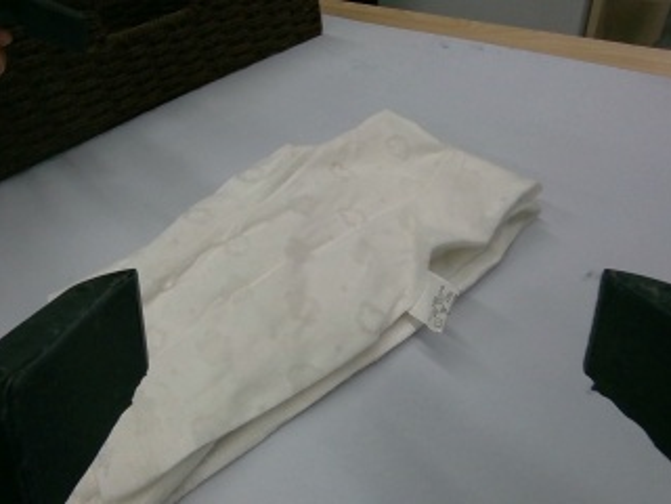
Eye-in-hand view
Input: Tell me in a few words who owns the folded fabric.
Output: Can't tell from the photo.
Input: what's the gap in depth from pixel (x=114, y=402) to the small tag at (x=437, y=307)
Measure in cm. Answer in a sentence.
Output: The difference in camera distance, the small tag at (x=437, y=307) minus pixel (x=114, y=402), is 11.2 cm.
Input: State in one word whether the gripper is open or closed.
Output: Open
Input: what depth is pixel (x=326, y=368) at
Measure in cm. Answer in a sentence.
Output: Pixel (x=326, y=368) sits 18.6 cm from the camera.
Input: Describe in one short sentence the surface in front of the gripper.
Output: It is a flat, pale grey or white tabletop with a light wooden edge at the back.
